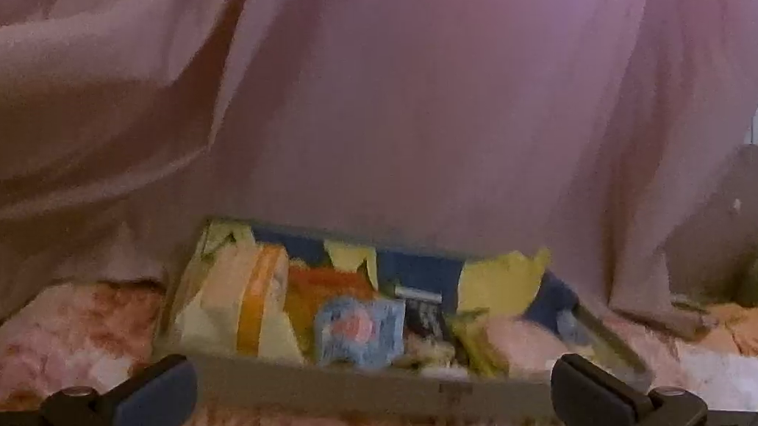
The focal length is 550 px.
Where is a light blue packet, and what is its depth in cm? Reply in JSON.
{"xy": [357, 330], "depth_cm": 36.7}
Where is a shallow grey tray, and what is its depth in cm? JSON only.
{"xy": [367, 385], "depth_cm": 31.3}
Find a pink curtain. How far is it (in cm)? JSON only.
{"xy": [441, 14], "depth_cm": 54.7}
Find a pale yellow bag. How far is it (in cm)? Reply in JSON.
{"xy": [236, 308], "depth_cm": 31.8}
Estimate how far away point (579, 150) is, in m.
0.664
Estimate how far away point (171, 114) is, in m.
0.439
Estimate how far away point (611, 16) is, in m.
0.577
